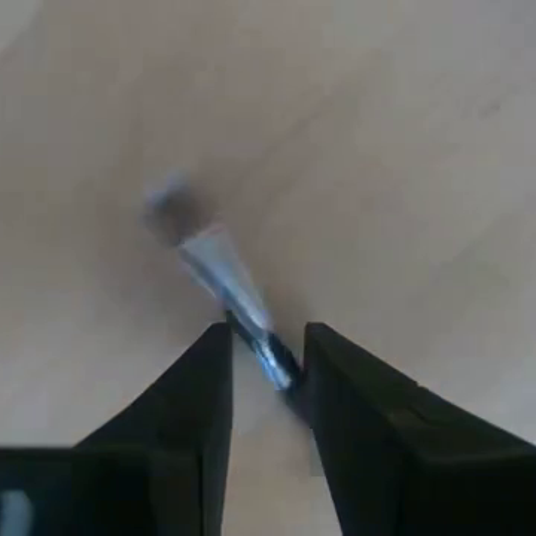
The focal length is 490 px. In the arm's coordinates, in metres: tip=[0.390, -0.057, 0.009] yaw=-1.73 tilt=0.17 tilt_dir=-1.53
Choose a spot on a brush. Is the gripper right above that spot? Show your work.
Brush: at (222, 276)
Spot straight below the gripper: (260, 349)
Error right in the image: about -0.009 m
Error up in the image: about 0.018 m
Image right, in the arm's axes = (cos(yaw), sin(yaw)) = (cos(-1.73), sin(-1.73)) = (-0.159, -0.987)
Image up, in the arm's axes = (-sin(yaw), cos(yaw)) = (0.987, -0.159)
Move = error right * image right + error up * image up = -0.009 * (-0.159, -0.987) + 0.018 * (0.987, -0.159) = (0.019, 0.006) m
Goal = tip + move = (0.390, -0.057) + (0.019, 0.006) = (0.409, -0.051) m
Distance to move = sqrt(0.019^2 + 0.006^2) = 0.01992 m
Lined up (within 0.02 m)? 0.01992 < 0.02, so yes
